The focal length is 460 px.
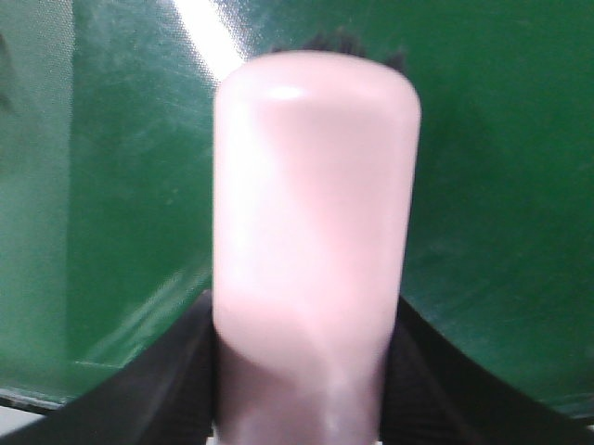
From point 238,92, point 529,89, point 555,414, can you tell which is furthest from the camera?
point 529,89

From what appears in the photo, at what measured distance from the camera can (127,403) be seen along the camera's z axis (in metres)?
0.069

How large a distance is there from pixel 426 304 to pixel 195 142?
0.455 ft

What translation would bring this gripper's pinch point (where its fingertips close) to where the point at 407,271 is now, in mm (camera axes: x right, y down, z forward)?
(55, 1, 106)

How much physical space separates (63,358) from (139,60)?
0.580 feet

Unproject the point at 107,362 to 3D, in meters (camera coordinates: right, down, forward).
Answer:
(-0.109, 0.088, 0.266)

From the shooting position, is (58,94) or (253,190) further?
(58,94)

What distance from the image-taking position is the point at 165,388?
72mm

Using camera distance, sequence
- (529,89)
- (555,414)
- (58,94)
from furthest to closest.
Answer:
(58,94) > (529,89) > (555,414)

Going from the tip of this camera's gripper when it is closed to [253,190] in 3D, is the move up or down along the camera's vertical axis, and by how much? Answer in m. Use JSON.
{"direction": "up", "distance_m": 0.034}

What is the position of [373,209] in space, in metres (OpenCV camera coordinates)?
(0.015, 0.000, 0.089)

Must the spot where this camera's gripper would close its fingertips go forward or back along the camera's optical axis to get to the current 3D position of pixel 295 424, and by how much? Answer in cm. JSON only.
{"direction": "back", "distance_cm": 2.6}

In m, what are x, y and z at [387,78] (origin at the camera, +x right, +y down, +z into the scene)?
(0.017, -0.025, 0.089)

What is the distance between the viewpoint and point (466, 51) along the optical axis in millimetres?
194

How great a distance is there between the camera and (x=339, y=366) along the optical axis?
0.080m

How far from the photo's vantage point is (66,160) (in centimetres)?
23.0

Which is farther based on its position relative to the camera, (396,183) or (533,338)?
(533,338)

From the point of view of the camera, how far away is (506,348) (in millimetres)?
232

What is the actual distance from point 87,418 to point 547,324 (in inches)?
8.75

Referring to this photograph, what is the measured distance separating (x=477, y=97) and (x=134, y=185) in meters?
0.165

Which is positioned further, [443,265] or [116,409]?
[443,265]

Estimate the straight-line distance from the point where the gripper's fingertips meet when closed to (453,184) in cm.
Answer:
12.3

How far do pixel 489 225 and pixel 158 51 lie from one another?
171 mm

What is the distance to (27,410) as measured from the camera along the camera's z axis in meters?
0.279

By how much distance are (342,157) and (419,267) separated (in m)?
0.154

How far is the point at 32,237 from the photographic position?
0.806 feet

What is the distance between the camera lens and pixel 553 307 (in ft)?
0.732
